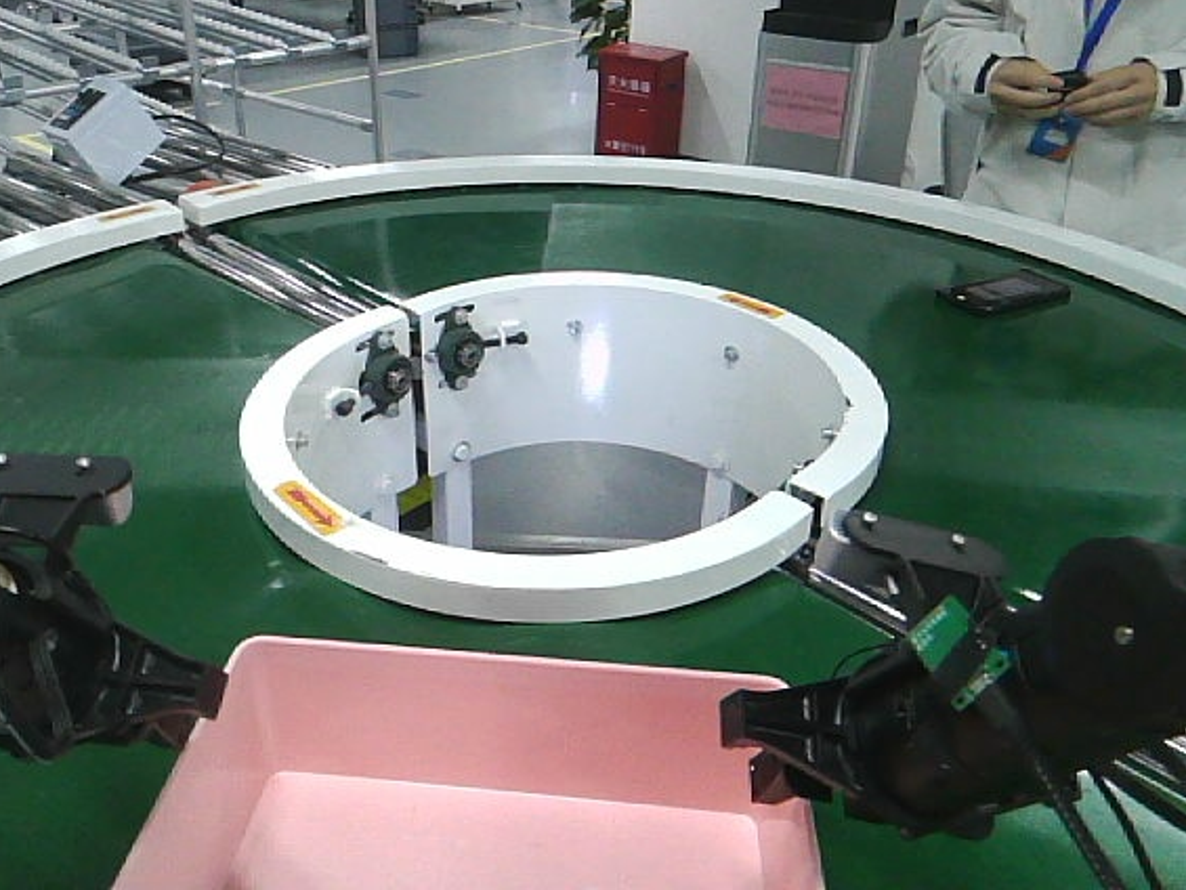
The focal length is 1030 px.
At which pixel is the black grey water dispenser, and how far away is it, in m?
(838, 78), 3.284 m
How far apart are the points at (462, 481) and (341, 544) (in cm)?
53.8
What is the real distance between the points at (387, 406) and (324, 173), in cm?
62.6
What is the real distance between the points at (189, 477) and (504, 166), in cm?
96.0
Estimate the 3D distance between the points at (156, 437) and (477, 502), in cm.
46.3
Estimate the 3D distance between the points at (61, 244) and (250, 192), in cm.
30.2
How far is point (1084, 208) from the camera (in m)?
1.449
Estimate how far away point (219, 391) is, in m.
1.105
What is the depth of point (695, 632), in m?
0.770
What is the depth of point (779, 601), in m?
0.806
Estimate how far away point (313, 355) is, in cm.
109.5
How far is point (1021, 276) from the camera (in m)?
1.518
